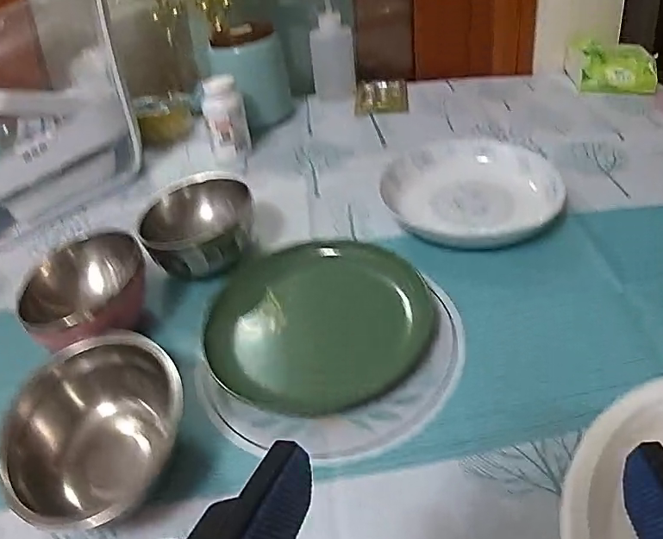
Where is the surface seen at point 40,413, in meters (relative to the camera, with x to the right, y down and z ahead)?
(-0.222, 0.097, 0.343)

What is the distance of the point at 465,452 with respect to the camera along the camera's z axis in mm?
308

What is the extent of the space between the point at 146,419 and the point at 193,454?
4.6 centimetres

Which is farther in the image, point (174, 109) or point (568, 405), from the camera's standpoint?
point (174, 109)

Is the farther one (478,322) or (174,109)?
(174,109)

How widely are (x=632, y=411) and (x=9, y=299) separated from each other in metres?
0.600

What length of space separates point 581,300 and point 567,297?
0.038ft

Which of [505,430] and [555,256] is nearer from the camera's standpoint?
[505,430]

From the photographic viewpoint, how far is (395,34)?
77.6 cm

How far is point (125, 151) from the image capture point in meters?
0.635

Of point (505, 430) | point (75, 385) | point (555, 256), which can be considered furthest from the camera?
point (555, 256)

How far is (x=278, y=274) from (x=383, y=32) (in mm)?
514

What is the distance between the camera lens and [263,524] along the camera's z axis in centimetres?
8.8

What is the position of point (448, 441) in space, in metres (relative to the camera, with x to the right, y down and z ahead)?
(0.072, 0.109, 0.316)

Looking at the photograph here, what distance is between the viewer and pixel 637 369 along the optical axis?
1.077 feet

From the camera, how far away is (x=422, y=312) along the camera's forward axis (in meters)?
0.383

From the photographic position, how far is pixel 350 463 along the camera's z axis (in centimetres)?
31.7

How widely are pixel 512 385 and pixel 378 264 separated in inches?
5.92

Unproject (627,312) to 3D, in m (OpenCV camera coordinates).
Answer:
(0.231, 0.032, 0.370)

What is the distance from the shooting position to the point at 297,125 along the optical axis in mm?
703

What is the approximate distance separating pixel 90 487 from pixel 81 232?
348 millimetres

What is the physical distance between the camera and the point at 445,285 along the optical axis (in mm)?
425

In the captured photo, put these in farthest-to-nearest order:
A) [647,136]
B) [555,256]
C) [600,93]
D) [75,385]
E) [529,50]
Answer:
[529,50] > [600,93] > [647,136] > [555,256] > [75,385]
